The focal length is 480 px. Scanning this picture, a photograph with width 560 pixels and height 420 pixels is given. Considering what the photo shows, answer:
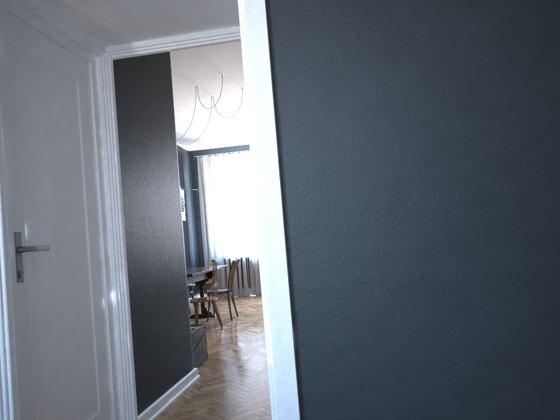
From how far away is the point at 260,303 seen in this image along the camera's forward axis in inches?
316

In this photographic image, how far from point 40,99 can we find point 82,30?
507 millimetres

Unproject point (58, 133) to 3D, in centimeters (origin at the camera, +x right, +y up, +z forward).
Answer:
(-109, 41, 239)

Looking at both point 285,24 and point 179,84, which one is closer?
point 285,24

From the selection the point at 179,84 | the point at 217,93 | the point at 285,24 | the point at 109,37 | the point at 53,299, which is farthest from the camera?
the point at 217,93

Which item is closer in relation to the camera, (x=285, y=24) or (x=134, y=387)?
(x=285, y=24)

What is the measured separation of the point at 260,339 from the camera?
16.9 ft

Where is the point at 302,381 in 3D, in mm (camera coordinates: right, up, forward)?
(74, -552, 1629)

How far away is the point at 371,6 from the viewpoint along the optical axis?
1.63 m

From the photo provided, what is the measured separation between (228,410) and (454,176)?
220 cm

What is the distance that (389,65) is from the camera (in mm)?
1612

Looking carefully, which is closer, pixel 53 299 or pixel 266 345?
pixel 266 345

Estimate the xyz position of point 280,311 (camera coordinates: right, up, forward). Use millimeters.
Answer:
(3, -312, 1616)

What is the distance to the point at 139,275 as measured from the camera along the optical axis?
307 cm

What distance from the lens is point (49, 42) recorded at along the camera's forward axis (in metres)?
2.37

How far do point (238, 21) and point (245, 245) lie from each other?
6.97m

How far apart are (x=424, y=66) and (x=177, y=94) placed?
5.09 meters

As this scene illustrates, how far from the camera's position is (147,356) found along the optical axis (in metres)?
3.08

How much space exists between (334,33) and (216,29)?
1.23 m

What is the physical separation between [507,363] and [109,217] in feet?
6.93

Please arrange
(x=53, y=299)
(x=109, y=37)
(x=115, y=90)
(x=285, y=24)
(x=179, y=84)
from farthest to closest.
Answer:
(x=179, y=84) > (x=115, y=90) > (x=109, y=37) > (x=53, y=299) > (x=285, y=24)

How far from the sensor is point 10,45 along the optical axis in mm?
2085

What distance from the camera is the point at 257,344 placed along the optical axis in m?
4.91
